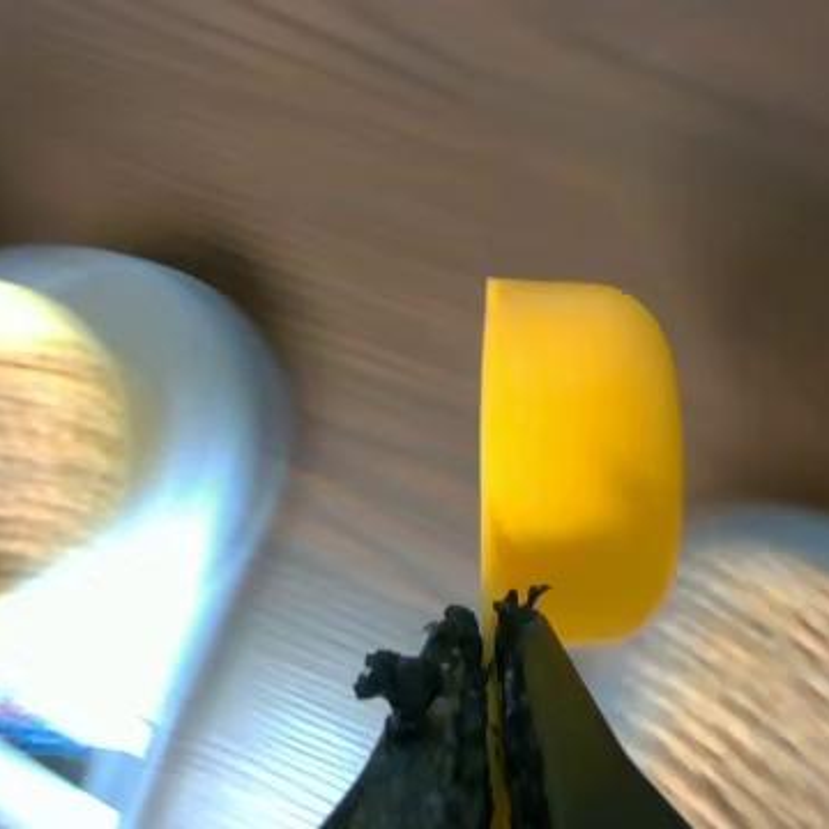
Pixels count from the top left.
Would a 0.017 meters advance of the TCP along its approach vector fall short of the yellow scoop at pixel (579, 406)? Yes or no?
Yes.
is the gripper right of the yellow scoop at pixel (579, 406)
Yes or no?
No.
